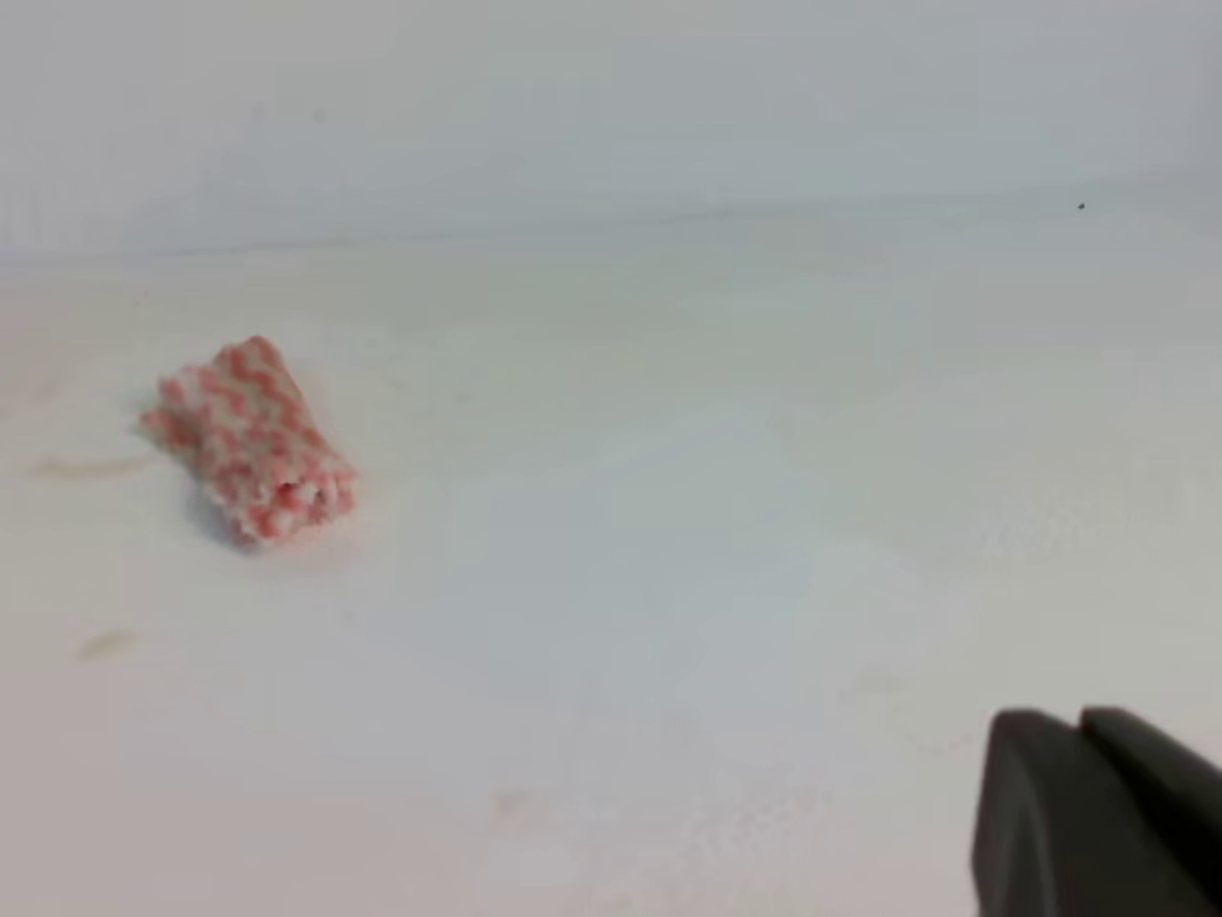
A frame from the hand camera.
<question>How wide is the rag from the gripper's point of view? Measure in cm. Leave out the unit.</question>
<answer>4.8</answer>
<question>Camera distance of the rag? Measure in cm. Leave out the unit.</question>
<answer>40.9</answer>
<question>Measure the table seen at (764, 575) to the rag seen at (251, 465), straight line. Measure in cm. Leave out the unit.</question>
<answer>18.4</answer>
<question>Let me know the depth of the table. Measure in cm. Leave out the unit.</question>
<answer>40.5</answer>
